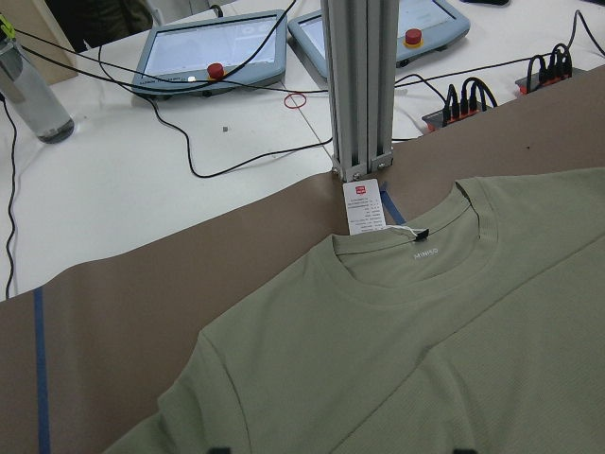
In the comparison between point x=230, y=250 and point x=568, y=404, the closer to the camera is point x=568, y=404.
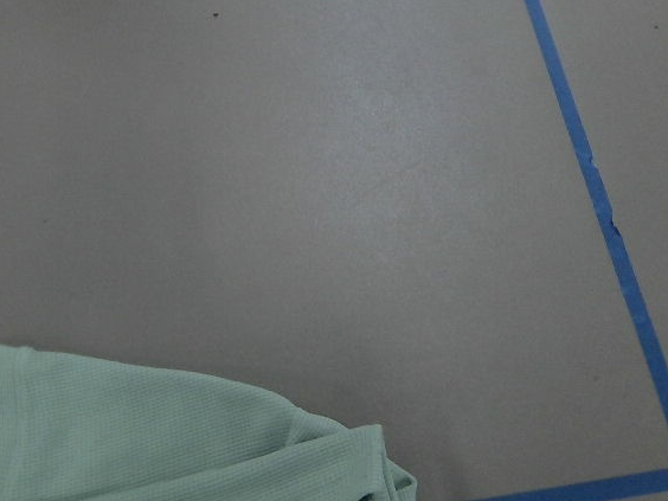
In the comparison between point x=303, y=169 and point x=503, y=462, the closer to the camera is point x=503, y=462.
